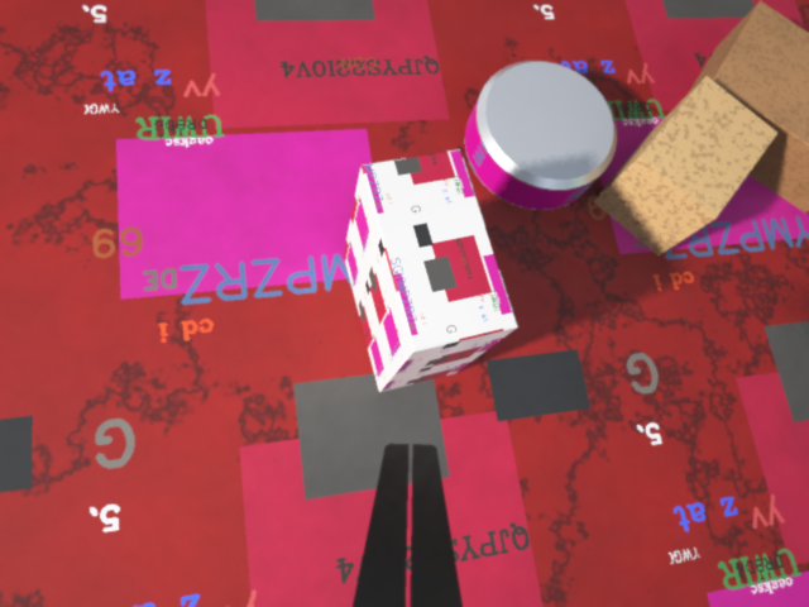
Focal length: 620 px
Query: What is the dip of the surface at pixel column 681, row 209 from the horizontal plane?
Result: About 90°.
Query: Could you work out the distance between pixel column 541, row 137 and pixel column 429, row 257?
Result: About 15cm.
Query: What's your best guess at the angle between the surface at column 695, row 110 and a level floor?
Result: About 0°.
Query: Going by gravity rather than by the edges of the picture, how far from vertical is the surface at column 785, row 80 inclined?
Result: About 90°.
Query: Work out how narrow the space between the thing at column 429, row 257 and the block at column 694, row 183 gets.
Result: About 12cm.
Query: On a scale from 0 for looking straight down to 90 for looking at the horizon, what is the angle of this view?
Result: About 19°.
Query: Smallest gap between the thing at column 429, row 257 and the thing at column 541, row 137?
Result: About 5cm.
